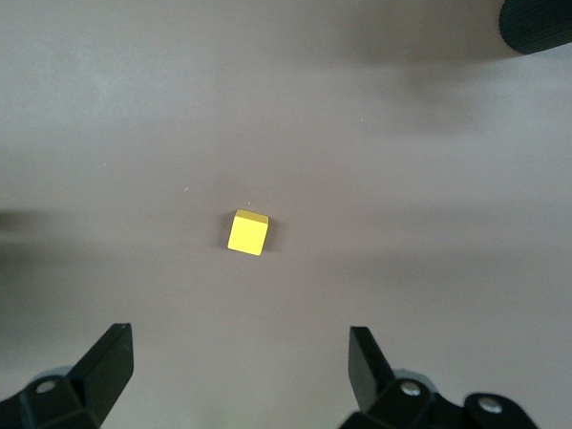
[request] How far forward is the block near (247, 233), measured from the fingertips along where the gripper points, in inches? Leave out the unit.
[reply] 14.6
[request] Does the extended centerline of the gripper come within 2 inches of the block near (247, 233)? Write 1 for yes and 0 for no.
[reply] 1
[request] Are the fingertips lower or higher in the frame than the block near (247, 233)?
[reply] lower
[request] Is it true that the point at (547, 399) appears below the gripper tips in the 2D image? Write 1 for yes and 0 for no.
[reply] 1
